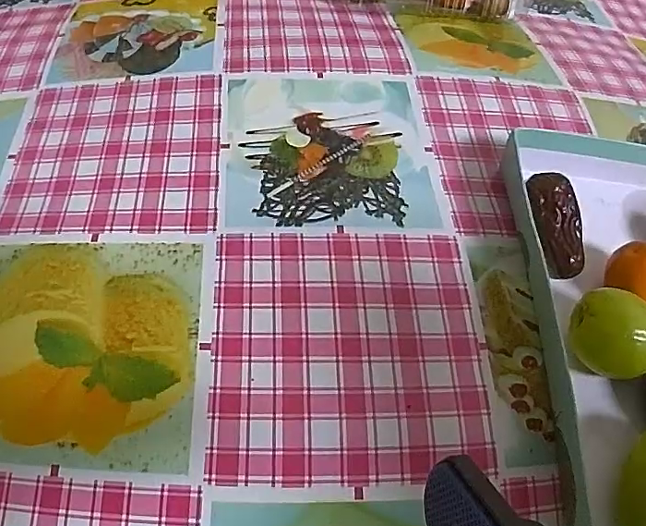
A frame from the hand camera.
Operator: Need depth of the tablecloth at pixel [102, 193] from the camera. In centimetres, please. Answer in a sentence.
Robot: The z-distance from the camera to the tablecloth at pixel [102, 193] is 29.0 centimetres.
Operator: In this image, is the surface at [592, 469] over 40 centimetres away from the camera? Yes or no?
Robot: no
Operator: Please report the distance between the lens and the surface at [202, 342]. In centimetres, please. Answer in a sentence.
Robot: The surface at [202, 342] has a depth from the camera of 24.6 centimetres.
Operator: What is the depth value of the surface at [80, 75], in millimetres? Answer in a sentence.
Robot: The surface at [80, 75] appears at a camera distance of 344 millimetres.
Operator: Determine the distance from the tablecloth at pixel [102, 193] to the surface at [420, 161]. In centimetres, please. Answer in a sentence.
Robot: In the real scene, the tablecloth at pixel [102, 193] and the surface at [420, 161] are separated by 18.1 centimetres, point to point.
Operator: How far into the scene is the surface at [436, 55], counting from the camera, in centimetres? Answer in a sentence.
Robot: From where the picture was taken, the surface at [436, 55] is about 37.7 centimetres away.
